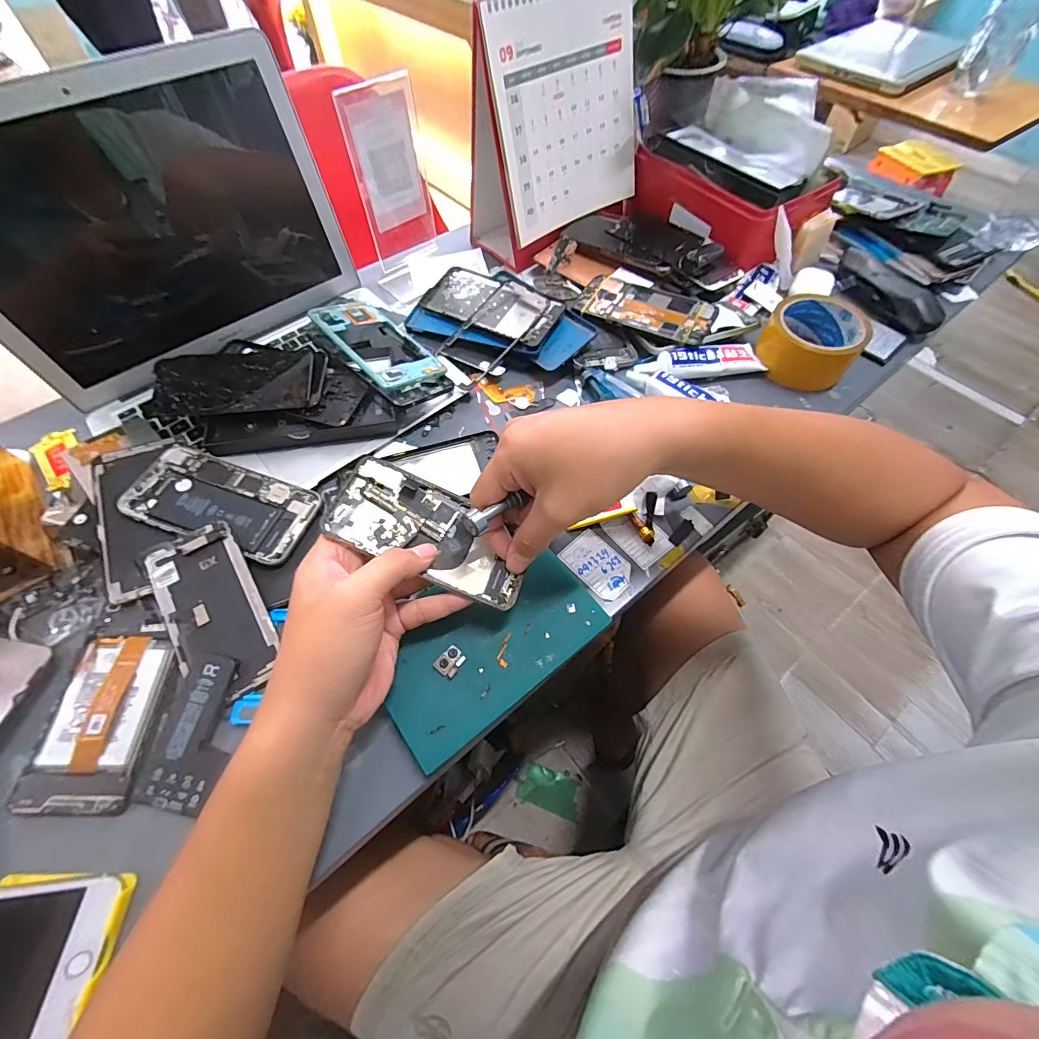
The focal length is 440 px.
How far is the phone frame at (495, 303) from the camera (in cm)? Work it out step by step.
Opposite edges: (422, 296), (555, 325)
Physical span across the view ~ 15.3 cm
Apparent span = sqrt((555 - 422)**2 + (325 - 296)**2) = 136 px
Depth = focal length * physical span / apparent span = 440 * 15.3 / 136 = 49.5 cm
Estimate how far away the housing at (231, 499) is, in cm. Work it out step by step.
Opposite edges: (138, 476), (304, 534)
Physical span across the view ~ 15.1 cm
Apparent span = sqrt((304 - 138)**2 + (534 - 476)**2) = 176 px
Depth = focal length * physical span / apparent span = 440 * 15.1 / 176 = 37.8 cm
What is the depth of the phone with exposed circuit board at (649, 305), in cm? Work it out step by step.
Opposite edges: (588, 293), (710, 332)
Physical span across the view ~ 14.3 cm
Apparent span = sqrt((710 - 588)**2 + (332 - 293)**2) = 128 px
Depth = focal length * physical span / apparent span = 440 * 14.3 / 128 = 49.2 cm
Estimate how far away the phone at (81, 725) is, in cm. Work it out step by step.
Opposite edges: (123, 636), (63, 815)
Physical span across the view ~ 13.1 cm
Apparent span = sqrt((123 - 63)**2 + (815 - 636)**2) = 189 px
Depth = focal length * physical span / apparent span = 440 * 13.1 / 189 = 30.5 cm
